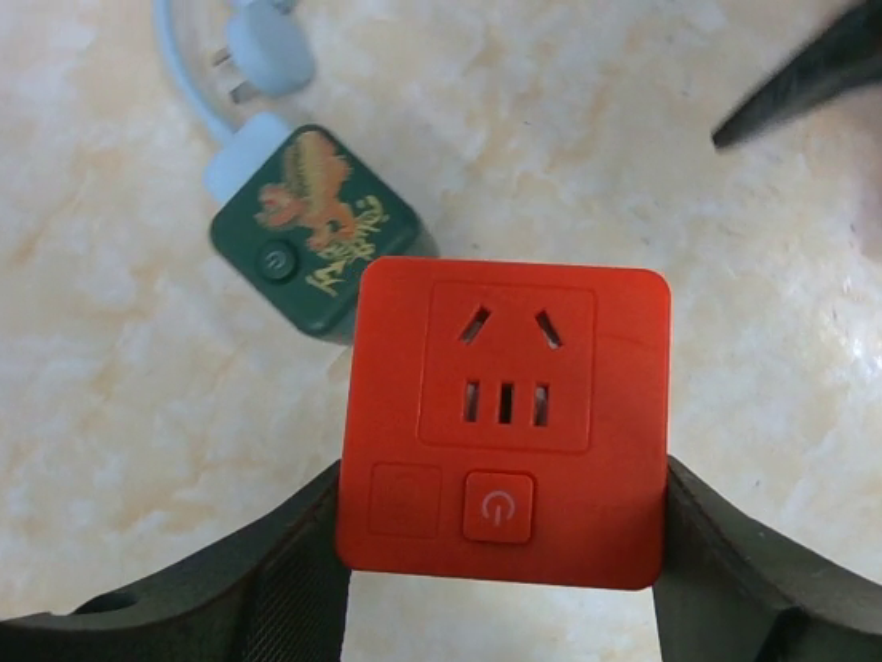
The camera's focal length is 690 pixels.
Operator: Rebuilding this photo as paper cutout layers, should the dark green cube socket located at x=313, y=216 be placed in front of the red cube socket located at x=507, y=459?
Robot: no
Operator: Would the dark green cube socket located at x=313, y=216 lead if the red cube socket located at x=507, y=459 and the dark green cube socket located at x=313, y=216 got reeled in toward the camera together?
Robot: no
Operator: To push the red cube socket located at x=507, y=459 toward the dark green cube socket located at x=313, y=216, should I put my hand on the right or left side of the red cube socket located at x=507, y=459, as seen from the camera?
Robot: right
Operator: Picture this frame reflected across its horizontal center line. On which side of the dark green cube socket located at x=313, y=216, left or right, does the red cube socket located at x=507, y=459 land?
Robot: right
